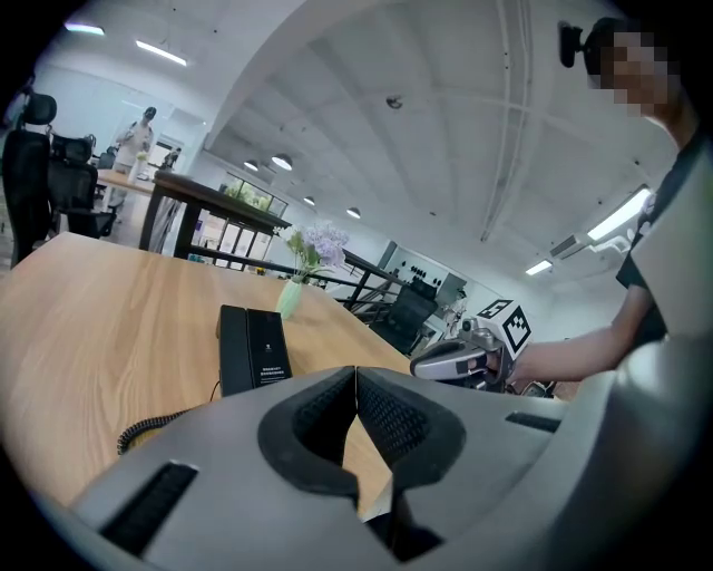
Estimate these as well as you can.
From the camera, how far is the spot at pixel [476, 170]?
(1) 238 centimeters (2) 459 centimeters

(1) 238 centimeters

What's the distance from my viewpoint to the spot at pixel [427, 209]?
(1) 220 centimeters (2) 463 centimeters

(2) 463 centimeters

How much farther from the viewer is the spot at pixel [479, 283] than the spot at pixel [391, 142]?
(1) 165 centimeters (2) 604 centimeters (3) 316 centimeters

(1) 165 centimeters

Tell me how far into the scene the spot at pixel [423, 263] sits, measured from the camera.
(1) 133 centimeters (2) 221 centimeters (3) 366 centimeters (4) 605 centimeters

(4) 605 centimeters

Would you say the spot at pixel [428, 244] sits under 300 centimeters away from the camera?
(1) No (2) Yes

(1) No

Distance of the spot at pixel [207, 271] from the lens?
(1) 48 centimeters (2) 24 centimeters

(1) 48 centimeters

